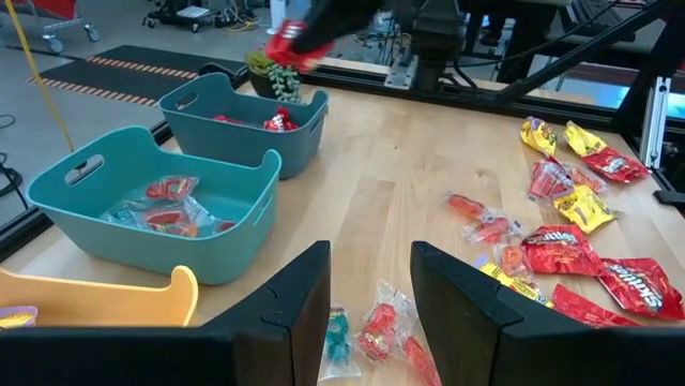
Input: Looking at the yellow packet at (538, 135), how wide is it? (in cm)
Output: 5.8 centimeters
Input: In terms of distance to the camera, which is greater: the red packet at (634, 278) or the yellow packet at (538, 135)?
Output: the yellow packet
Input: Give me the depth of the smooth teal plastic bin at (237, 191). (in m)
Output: 0.404 meters
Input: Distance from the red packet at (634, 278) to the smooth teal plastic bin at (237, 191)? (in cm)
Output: 42.9 centimeters
